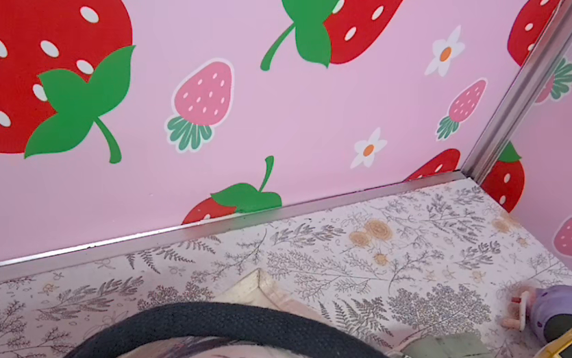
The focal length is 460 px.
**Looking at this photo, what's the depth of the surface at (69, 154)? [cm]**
43.7 cm

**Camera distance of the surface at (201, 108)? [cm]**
48.5 cm

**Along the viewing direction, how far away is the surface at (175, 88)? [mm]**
460 mm

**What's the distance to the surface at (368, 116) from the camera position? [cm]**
62.3 cm

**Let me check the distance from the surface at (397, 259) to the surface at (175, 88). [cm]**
33.6 cm

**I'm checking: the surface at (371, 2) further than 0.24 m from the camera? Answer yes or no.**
yes

